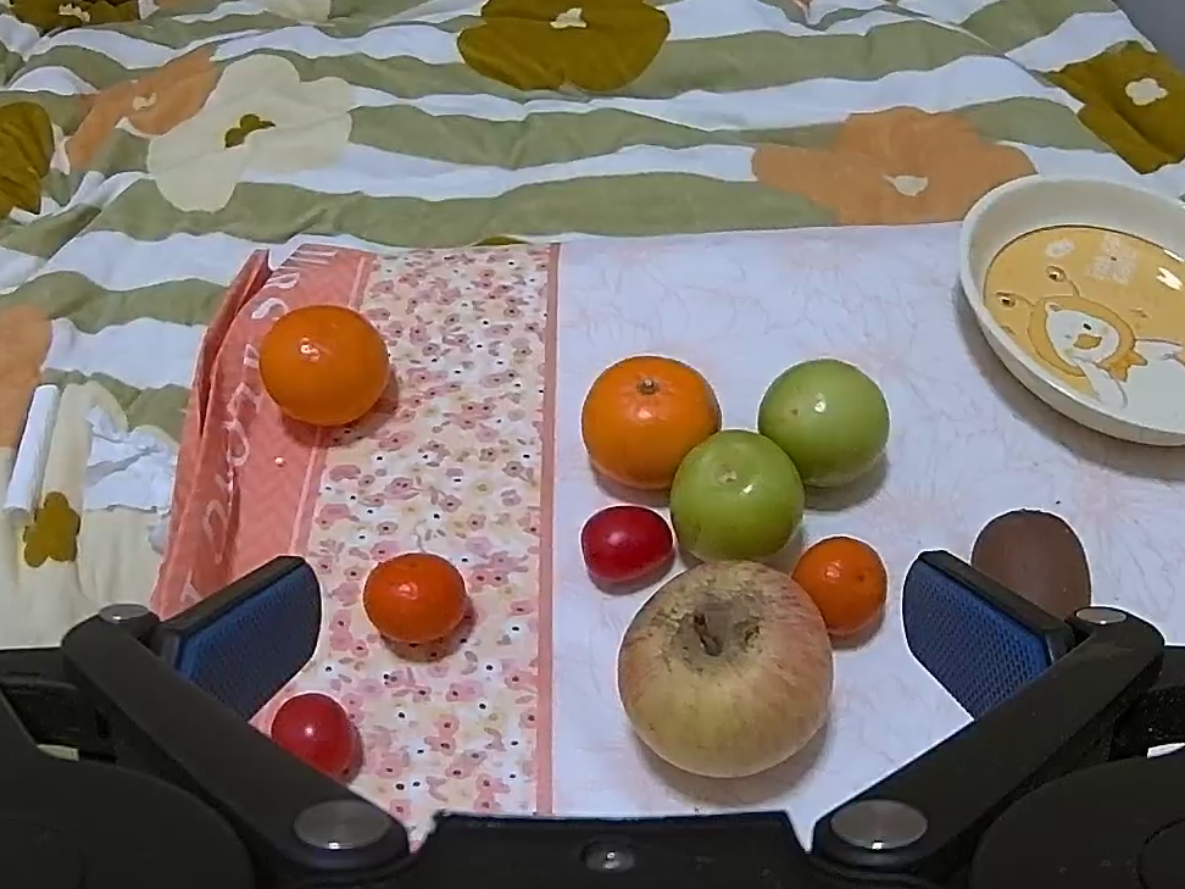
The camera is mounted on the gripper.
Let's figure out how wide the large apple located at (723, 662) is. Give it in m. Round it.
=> 0.07
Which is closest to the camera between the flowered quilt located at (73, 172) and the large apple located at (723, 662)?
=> large apple
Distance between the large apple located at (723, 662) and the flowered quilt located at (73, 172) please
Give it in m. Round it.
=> 1.04
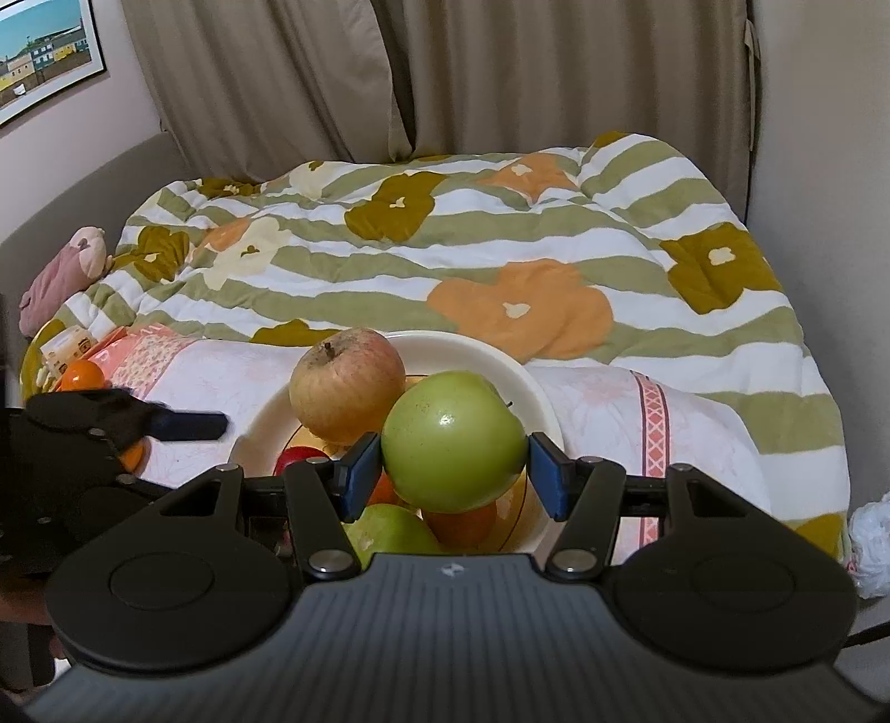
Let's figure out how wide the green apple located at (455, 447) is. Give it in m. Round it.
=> 0.05
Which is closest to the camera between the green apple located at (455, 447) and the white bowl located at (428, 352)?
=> green apple
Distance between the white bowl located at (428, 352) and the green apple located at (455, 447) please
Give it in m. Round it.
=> 0.17
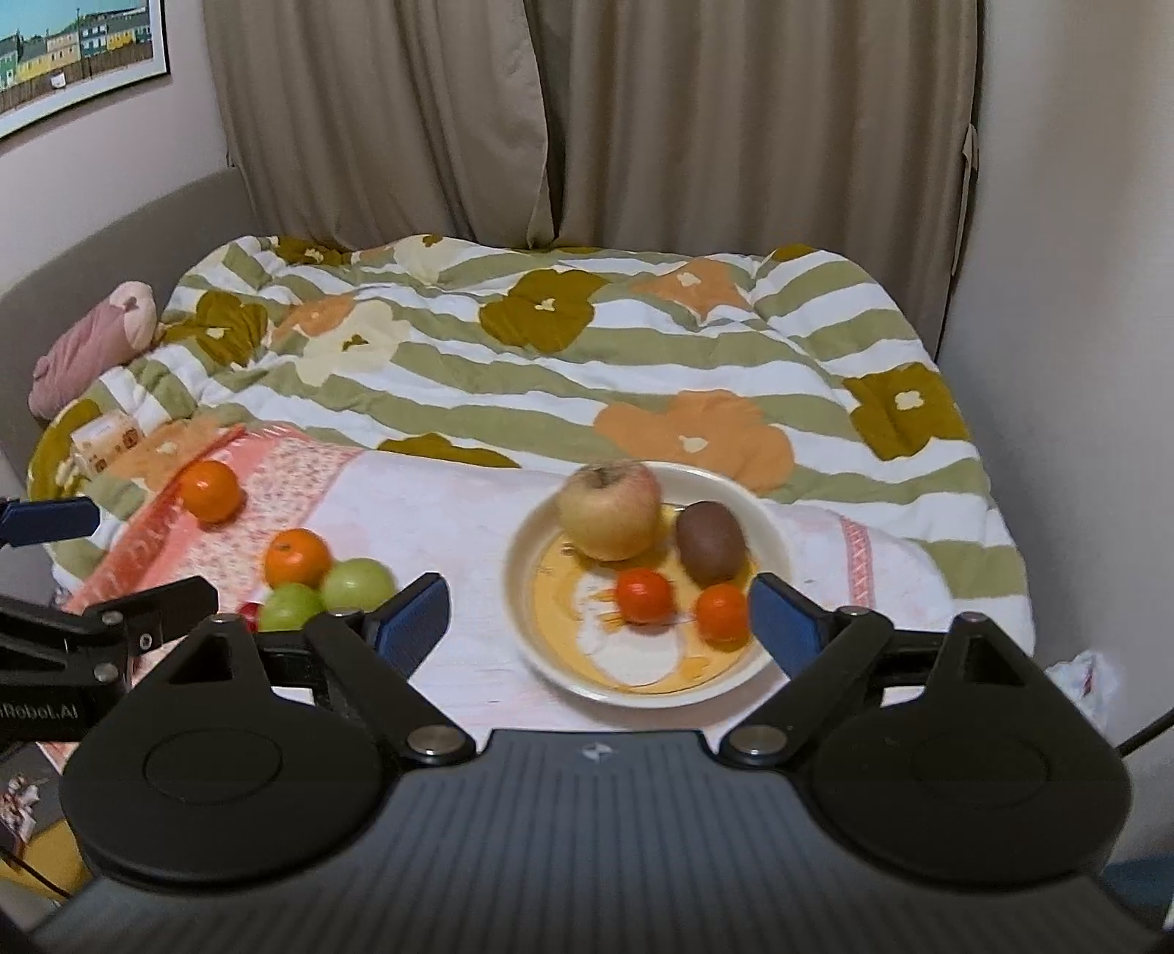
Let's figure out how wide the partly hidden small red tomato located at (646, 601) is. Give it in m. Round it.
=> 0.04
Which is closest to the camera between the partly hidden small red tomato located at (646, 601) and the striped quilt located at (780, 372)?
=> partly hidden small red tomato
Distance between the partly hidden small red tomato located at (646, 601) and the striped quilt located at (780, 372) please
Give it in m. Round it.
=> 0.61
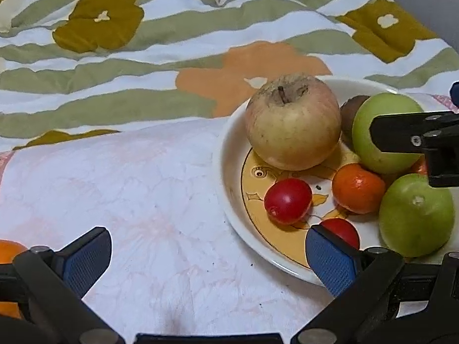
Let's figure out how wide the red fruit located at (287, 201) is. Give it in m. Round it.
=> 0.03
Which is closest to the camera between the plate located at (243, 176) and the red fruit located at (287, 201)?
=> red fruit
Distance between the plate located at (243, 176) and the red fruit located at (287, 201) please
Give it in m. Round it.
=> 0.05
